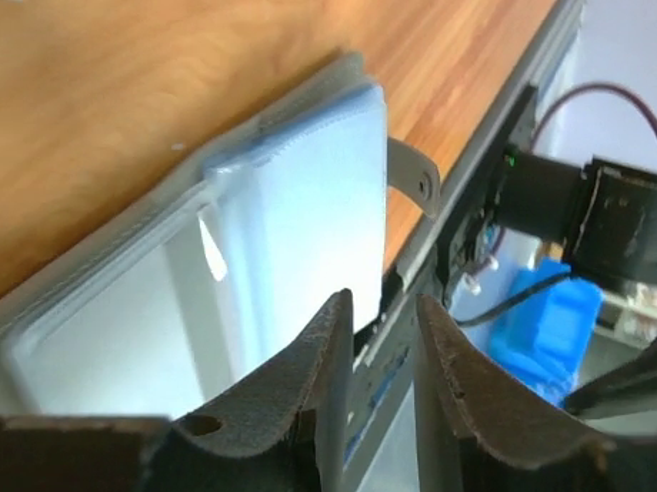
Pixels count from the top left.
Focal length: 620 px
Operator: The point at (483, 298) is how far from the camera in inches?
Robot: Approx. 24.8 in
Operator: Depth to the point at (157, 244), please. (in inches)
Robot: Approx. 5.6 in
Operator: I need to know which of the point at (26, 314) and the point at (302, 32) is farther from the camera.
Robot: The point at (302, 32)
Operator: How far apart, point to point, are the point at (377, 381) and the point at (20, 357) in inches?
Robot: Approx. 11.0 in
Operator: I want to know how far the point at (20, 357) is from the camera. (in inches)
Robot: Approx. 4.8 in
Operator: ok so the point at (109, 278) and the point at (377, 381), which one is further away from the camera in this shot
Robot: The point at (377, 381)
